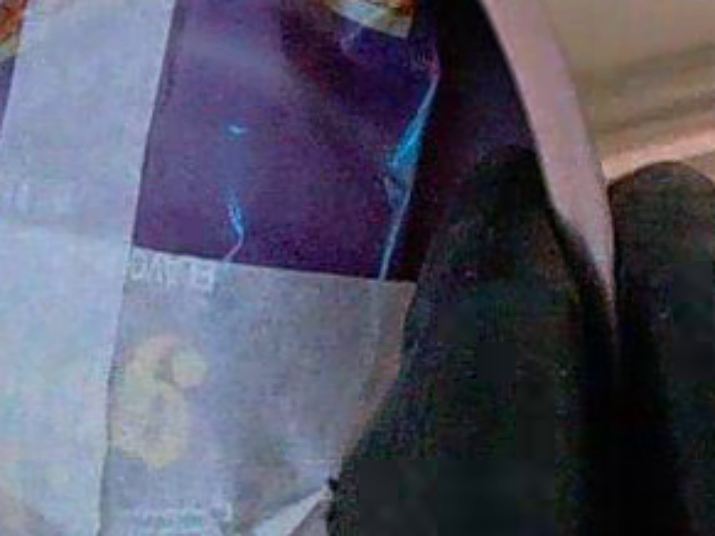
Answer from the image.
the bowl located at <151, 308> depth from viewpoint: 11 centimeters
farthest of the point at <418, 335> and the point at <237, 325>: The point at <237, 325>
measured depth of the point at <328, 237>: 11 centimeters
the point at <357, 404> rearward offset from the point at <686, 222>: 3 centimeters
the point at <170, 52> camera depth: 11 centimeters
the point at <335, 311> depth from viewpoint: 11 centimeters
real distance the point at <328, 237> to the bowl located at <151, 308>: 2 centimeters
